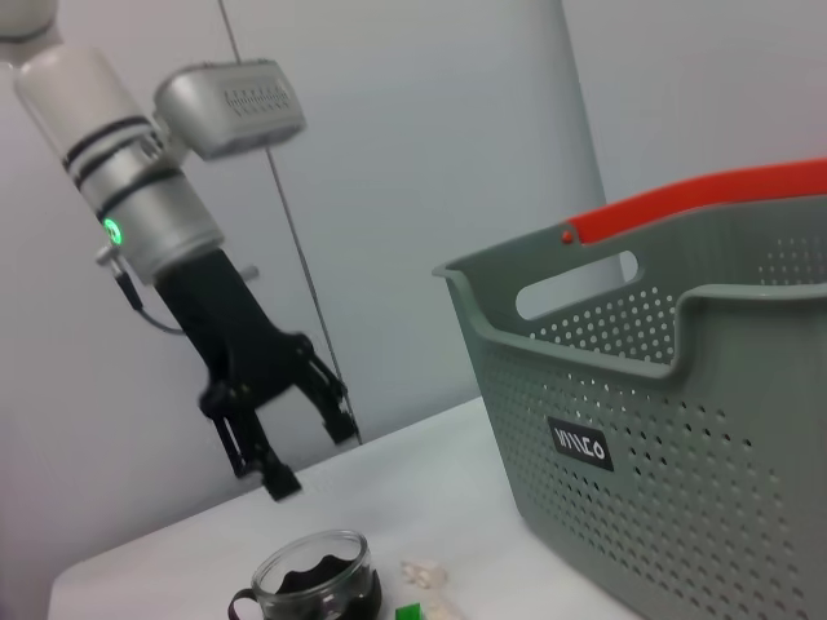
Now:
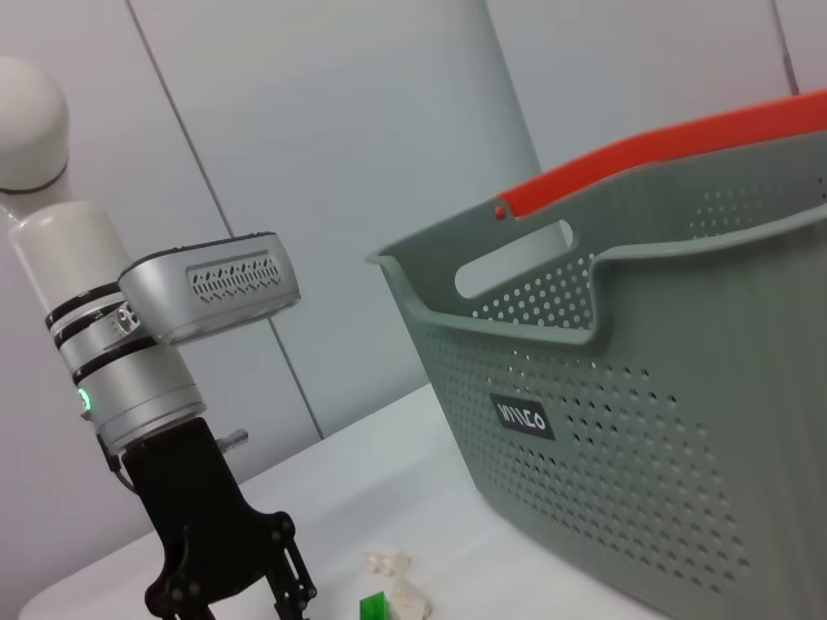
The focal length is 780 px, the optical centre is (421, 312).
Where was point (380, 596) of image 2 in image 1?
[416, 607]
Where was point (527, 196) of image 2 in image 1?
[596, 225]
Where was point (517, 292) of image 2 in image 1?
[576, 318]
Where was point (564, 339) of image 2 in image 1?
[636, 370]
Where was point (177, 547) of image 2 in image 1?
moved
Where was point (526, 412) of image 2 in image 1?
[585, 440]
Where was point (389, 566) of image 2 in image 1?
[426, 579]
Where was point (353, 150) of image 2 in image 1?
[421, 162]
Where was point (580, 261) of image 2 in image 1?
[643, 294]
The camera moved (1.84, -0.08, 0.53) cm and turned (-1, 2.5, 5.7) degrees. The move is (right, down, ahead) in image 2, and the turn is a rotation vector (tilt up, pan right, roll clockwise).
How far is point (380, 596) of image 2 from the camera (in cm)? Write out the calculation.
Match in image 1: (416, 607)
Lens distortion: small
Corrected for the turn = (416, 607) rotated by (1, -2.5, -5.7) degrees = (411, 592)
Parallax in x = 411 - 380 = 31 px
Pixels from centre = 411 - 421 = -10 px
Depth = (focal length × move right - pixels from centre × move ahead) / parallax = (780 × 1.84 - (-10) × 0.53) / 31 = (1435.2 - (-5.3)) / 31 = 1440.5 / 31 = 46.5 cm
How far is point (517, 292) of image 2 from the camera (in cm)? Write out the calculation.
Match in image 1: (576, 318)
Lens distortion: small
Corrected for the turn = (576, 318) rotated by (1, -2.5, -5.7) degrees = (540, 291)
Parallax in x = 540 - 517 = 23 px
Pixels from centre = 540 - 421 = 119 px
Depth = (focal length × move right - pixels from centre × move ahead) / parallax = (780 × 1.84 - 119 × 0.53) / 23 = (1435.2 - 63.07) / 23 = 1372.13 / 23 = 59.7 cm
